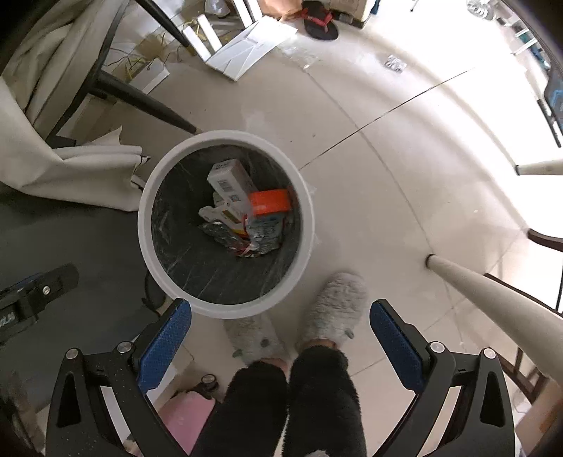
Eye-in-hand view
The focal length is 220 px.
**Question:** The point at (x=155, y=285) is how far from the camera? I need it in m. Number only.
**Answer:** 0.524

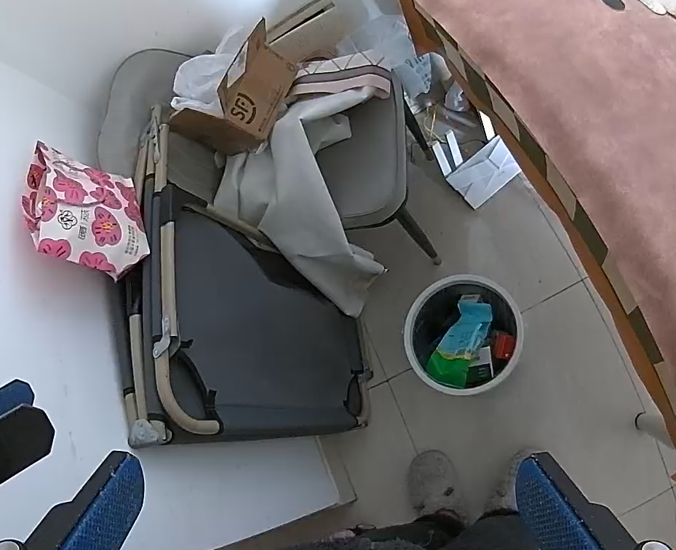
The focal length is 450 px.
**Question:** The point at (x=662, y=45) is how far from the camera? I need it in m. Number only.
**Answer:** 0.404

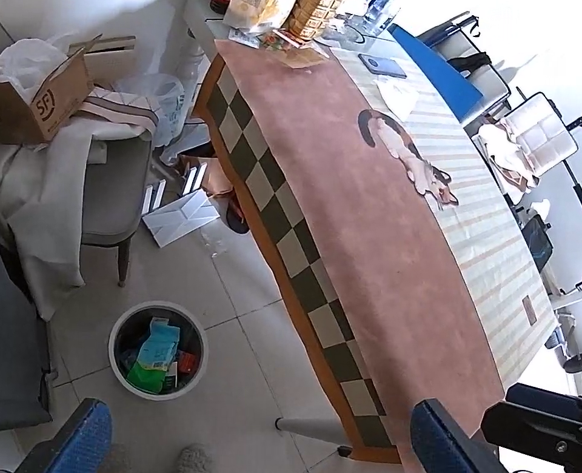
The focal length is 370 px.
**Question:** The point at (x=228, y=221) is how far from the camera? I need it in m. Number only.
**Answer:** 1.368

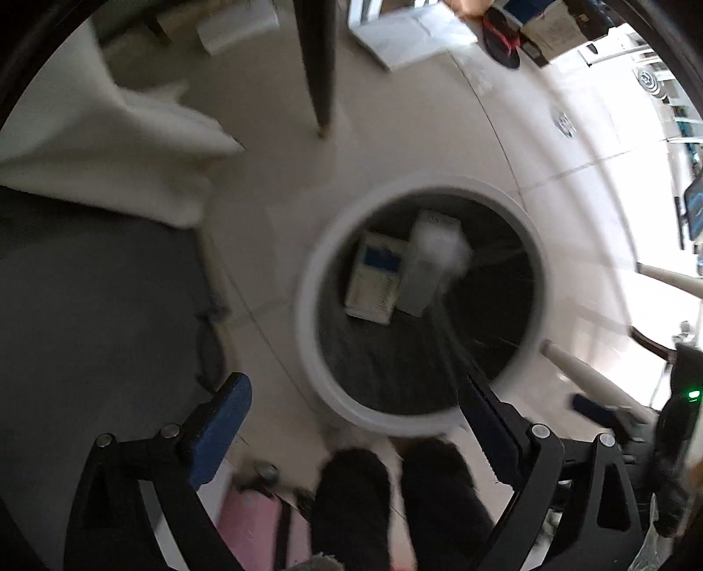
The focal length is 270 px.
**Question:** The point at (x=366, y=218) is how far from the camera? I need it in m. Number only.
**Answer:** 0.207

